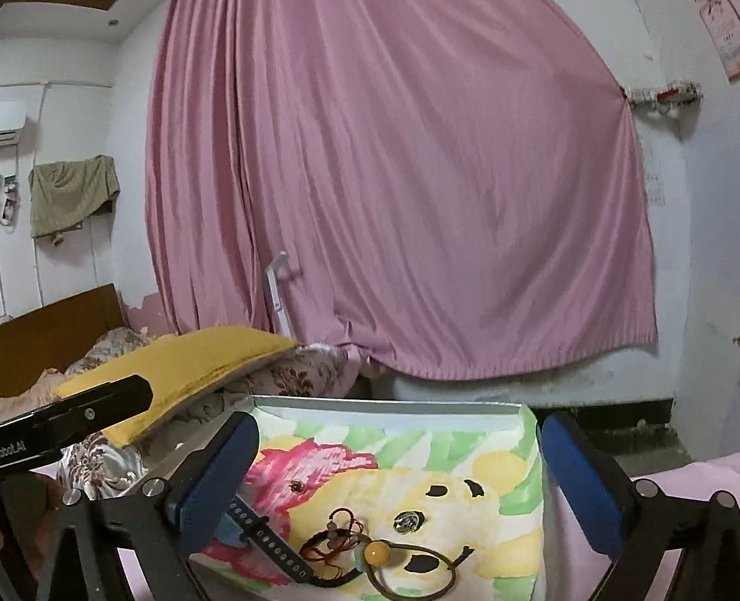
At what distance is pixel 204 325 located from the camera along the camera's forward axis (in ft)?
5.816

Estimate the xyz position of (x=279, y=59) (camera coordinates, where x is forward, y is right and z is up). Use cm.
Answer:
(121.8, -43.4, 110.5)

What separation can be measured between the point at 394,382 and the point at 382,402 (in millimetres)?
1107

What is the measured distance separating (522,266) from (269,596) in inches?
47.01

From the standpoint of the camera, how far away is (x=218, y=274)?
1.620m

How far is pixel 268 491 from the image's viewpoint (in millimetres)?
273

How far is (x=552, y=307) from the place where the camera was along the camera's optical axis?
43.96 inches

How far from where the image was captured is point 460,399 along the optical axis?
136.0cm

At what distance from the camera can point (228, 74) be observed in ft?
4.087

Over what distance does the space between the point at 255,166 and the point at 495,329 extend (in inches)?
49.77

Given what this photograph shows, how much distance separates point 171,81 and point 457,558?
89.24 inches

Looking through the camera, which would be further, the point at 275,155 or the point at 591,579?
the point at 275,155

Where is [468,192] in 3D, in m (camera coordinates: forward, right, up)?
(1.120, 0.344, 0.389)

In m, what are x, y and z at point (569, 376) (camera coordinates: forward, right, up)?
(1.165, 0.802, -0.298)

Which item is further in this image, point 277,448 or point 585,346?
point 585,346

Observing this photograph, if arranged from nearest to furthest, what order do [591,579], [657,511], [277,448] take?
[657,511], [591,579], [277,448]

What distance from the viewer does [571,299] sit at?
3.530 feet

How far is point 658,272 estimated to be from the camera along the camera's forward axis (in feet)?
3.085

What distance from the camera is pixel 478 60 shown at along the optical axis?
958mm

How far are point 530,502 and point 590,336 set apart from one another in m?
1.115

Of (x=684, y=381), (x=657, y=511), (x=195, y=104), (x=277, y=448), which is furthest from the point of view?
(x=195, y=104)

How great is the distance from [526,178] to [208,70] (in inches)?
63.75
